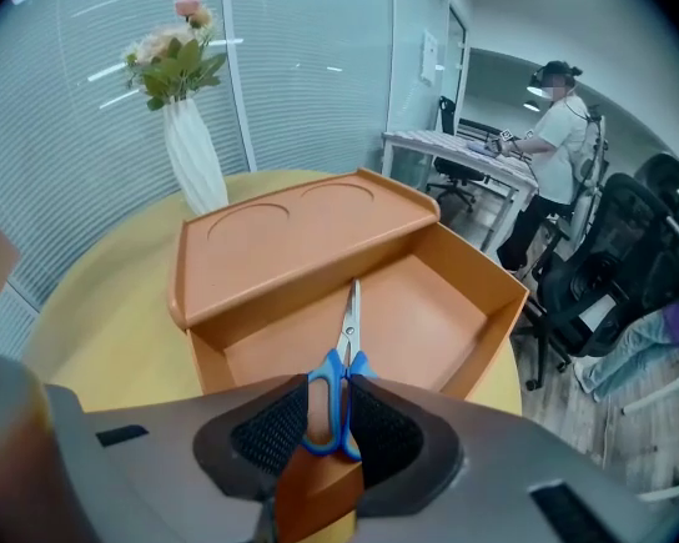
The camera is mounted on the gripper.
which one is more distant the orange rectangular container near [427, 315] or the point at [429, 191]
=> the point at [429, 191]
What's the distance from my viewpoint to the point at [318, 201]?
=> 0.207 meters
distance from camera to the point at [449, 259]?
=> 0.188 meters
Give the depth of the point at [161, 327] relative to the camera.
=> 0.162 meters
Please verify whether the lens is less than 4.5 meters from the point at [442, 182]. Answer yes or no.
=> yes
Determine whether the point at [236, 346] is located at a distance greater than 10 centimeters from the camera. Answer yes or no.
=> yes
